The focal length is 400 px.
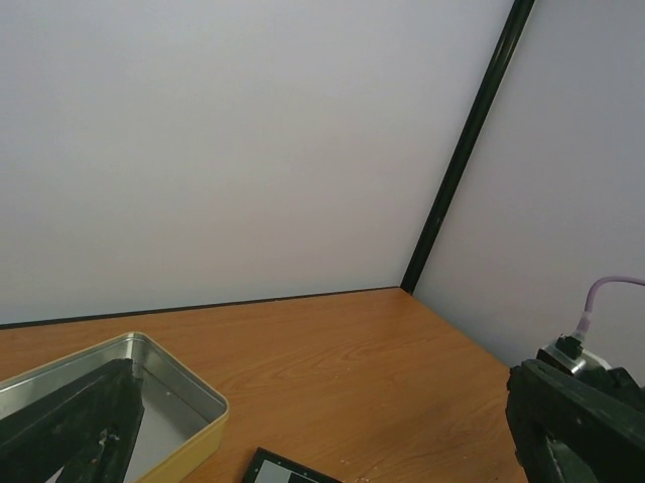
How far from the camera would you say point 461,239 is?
3.241 feet

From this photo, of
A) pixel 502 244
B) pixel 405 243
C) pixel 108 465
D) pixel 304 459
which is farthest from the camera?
pixel 405 243

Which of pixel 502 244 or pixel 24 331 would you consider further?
pixel 502 244

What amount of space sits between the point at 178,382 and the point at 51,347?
19.0cm

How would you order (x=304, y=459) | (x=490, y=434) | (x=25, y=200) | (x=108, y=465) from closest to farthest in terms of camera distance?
(x=108, y=465), (x=304, y=459), (x=25, y=200), (x=490, y=434)

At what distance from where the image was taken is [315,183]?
2.548ft

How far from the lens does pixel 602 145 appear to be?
748 millimetres

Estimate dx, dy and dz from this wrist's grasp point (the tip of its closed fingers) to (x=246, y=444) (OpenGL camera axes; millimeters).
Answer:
(-90, -210, -380)

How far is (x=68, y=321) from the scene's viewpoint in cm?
59.9

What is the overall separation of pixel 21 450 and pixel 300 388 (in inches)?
22.03

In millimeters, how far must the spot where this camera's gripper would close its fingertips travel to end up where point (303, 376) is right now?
550

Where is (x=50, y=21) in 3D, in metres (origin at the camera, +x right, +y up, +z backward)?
(-0.309, 0.255, -0.449)

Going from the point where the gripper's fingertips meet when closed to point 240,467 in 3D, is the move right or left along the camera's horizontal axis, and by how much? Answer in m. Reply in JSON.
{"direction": "left", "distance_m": 0.091}

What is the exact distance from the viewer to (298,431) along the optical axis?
20.25 inches

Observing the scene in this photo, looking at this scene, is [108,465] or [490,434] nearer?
[108,465]

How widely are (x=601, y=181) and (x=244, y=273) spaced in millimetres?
712

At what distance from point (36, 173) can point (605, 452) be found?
62.1 cm

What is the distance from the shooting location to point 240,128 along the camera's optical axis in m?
0.64

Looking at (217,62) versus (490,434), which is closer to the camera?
(217,62)

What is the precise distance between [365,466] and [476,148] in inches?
30.07

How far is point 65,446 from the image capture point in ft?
0.24

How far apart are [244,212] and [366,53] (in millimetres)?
361

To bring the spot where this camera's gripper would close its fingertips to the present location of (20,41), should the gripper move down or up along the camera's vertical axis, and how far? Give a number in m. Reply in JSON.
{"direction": "up", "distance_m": 0.263}

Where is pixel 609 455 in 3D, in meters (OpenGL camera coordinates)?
(0.049, -0.036, -0.066)

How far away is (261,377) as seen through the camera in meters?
0.59

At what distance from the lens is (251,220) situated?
2.401 feet

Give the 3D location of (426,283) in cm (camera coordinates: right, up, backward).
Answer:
(29.1, -11.0, -106.9)
